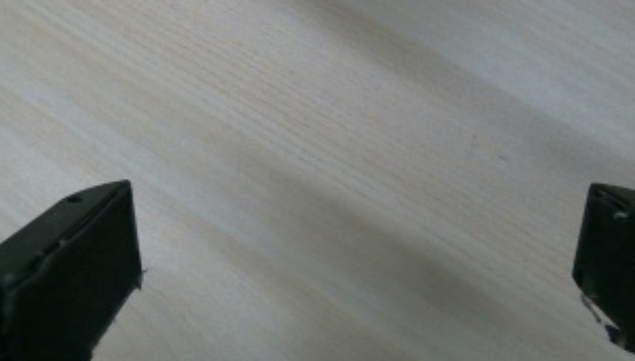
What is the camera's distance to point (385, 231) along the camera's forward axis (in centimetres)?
13.6

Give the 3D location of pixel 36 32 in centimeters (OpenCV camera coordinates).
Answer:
(-9.5, -5.0, 15.3)

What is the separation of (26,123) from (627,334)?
0.563ft

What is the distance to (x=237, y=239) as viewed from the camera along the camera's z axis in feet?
0.46

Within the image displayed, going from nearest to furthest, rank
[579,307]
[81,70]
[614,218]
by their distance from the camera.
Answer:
1. [614,218]
2. [579,307]
3. [81,70]

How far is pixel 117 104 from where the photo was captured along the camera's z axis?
14.8cm

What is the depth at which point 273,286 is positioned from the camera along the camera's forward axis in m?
0.14

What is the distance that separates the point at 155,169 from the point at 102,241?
0.07 metres

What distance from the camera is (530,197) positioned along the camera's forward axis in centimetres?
13.3

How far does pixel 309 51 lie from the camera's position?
0.14 meters

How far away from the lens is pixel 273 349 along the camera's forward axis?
0.14 m

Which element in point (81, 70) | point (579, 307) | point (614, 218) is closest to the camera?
point (614, 218)

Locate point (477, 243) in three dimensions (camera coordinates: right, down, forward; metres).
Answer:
(0.046, 0.018, 0.133)

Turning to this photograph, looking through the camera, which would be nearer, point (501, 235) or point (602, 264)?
point (602, 264)

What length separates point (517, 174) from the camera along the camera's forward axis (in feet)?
0.44

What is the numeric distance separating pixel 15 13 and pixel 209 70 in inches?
2.89

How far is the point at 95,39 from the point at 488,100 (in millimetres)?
128

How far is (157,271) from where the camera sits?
5.58 inches

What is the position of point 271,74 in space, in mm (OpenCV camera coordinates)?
(-15, -33, 144)

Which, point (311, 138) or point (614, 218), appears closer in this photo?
point (614, 218)

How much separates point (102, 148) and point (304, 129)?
0.217ft

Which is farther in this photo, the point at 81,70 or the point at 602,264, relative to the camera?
the point at 81,70

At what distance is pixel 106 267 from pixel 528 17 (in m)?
0.13
